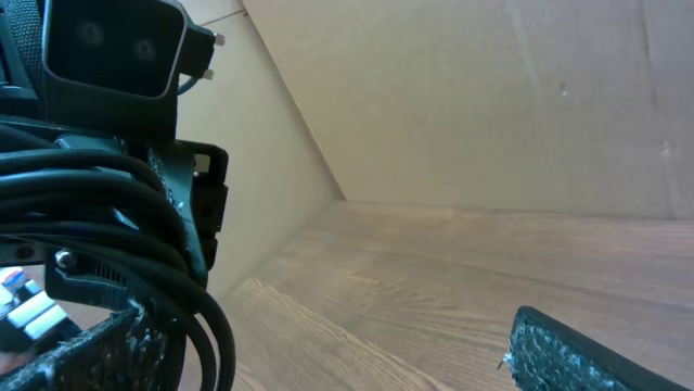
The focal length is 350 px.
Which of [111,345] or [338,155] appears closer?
[111,345]

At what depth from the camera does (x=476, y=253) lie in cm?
64.3

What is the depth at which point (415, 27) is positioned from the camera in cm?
61.6

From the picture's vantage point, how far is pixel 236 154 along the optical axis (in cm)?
101.1

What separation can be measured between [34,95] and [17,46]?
23 millimetres

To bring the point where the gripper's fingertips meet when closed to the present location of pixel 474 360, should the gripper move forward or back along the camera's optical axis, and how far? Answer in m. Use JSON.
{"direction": "forward", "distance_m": 0.371}

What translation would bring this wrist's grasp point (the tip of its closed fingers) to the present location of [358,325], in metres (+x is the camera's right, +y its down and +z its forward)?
(0.026, 0.201, 0.536)

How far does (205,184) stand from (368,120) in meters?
0.693

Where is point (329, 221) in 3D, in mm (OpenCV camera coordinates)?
(-46, 85, 1094)

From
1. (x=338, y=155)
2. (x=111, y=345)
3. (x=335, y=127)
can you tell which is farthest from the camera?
(x=338, y=155)

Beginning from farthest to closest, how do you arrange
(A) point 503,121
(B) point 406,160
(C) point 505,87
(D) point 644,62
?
(B) point 406,160 > (A) point 503,121 > (C) point 505,87 > (D) point 644,62

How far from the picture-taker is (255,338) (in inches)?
29.35

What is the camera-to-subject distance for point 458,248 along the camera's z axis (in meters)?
0.681

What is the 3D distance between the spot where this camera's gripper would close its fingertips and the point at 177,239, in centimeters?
5.5

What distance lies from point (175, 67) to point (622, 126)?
1.865 ft

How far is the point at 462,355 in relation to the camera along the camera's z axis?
1.572ft

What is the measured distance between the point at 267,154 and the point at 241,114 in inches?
5.44

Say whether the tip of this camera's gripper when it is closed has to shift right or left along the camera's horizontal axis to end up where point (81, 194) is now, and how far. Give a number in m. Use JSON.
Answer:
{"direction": "left", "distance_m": 0.064}

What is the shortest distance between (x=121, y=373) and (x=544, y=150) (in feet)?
2.110

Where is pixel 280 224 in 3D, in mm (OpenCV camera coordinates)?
(-197, 95, 1091)

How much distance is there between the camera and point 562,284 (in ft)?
1.640

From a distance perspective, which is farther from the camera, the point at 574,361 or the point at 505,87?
the point at 505,87

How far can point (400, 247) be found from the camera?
0.780m

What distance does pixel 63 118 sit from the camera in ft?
0.465

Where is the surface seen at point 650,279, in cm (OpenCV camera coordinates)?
(39.0, 11.0, 44.4)

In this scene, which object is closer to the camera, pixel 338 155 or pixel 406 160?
pixel 406 160

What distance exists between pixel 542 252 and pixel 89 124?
0.614 metres
